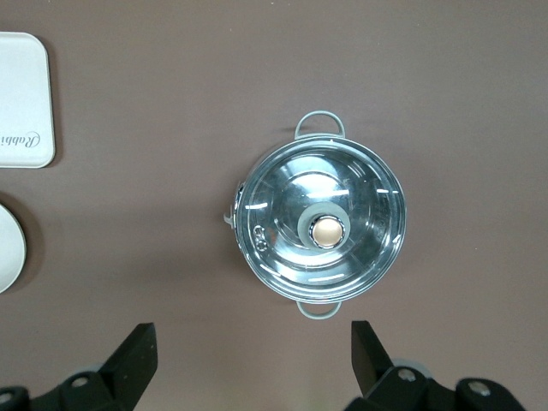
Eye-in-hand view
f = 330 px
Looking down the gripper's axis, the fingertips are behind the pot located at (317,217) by 10.5 in.
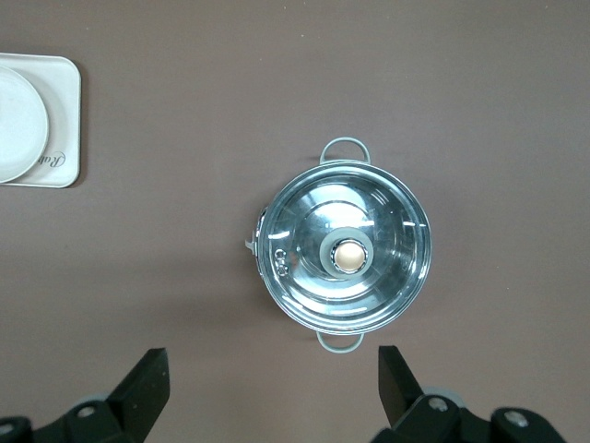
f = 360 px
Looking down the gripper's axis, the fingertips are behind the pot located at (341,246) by 11.3 in.
